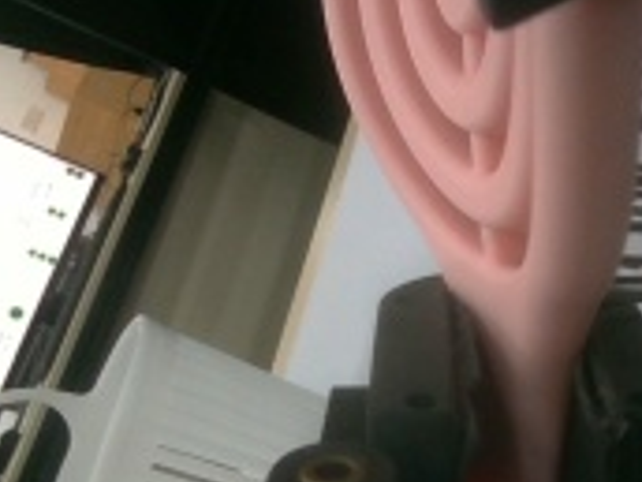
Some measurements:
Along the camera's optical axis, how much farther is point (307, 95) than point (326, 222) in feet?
Estimated 2.8 feet.

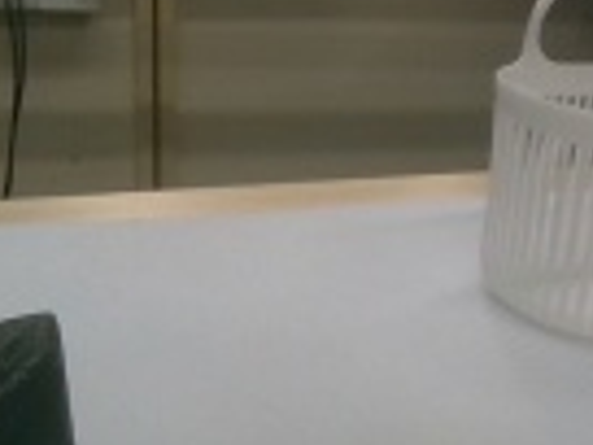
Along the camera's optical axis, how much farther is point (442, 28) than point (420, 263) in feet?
Estimated 4.1 feet.

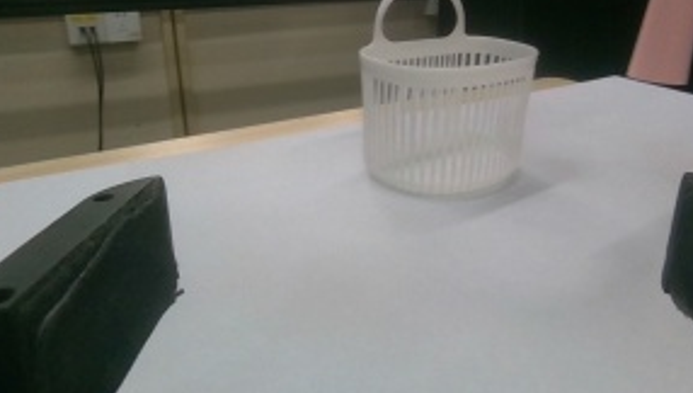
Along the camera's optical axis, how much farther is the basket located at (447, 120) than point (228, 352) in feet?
Estimated 0.3 feet.

